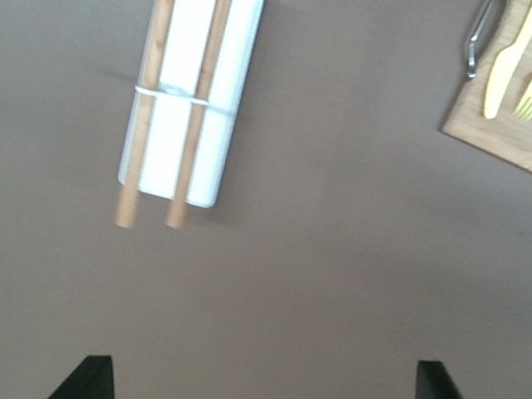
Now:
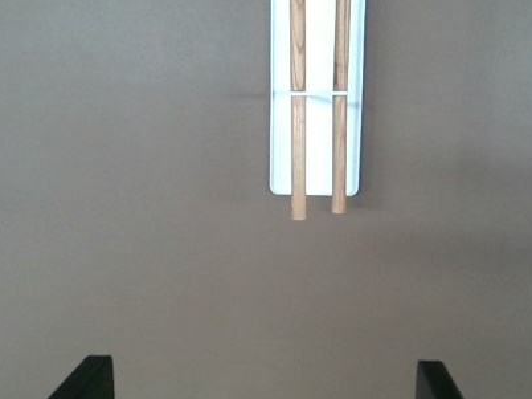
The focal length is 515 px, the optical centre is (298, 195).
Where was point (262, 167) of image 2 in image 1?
[115, 155]
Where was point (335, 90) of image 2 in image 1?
[195, 97]
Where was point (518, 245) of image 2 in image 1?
[362, 293]
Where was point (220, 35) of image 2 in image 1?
[98, 1]
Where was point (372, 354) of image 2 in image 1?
[195, 371]
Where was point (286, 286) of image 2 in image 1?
[118, 285]
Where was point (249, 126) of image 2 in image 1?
[111, 108]
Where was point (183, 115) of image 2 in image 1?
[39, 78]
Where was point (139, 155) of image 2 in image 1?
out of view
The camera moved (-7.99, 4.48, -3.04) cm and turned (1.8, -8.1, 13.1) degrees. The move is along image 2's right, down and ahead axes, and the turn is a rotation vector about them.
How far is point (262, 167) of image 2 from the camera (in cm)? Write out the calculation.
Match in image 1: (115, 155)
Lens distortion: small
Without the rotation = (115, 155) rotated by (-1.8, 8.1, -13.1) degrees = (191, 205)
Parallax in x = 191 - 262 = -71 px
Pixels from centre = 191 - 298 = -107 px
Depth = (focal length · move right - pixels from centre · move ahead) / parallax = (515 · (-7.99) - (-107) · (-3.04)) / (-71) = (-4114.85 - 325.28) / (-71) = -4440.13 / (-71) = 62.5 cm
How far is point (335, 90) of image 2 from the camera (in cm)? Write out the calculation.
Match in image 1: (195, 97)
Lens distortion: small
Without the rotation = (195, 97) rotated by (-1.8, 8.1, -13.1) degrees = (252, 132)
Parallax in x = 252 - 335 = -83 px
Pixels from centre = 252 - 298 = -46 px
Depth = (focal length · move right - pixels from centre · move ahead) / parallax = (515 · (-7.99) - (-46) · (-3.04)) / (-83) = (-4114.85 - 139.84) / (-83) = -4254.69 / (-83) = 51.3 cm
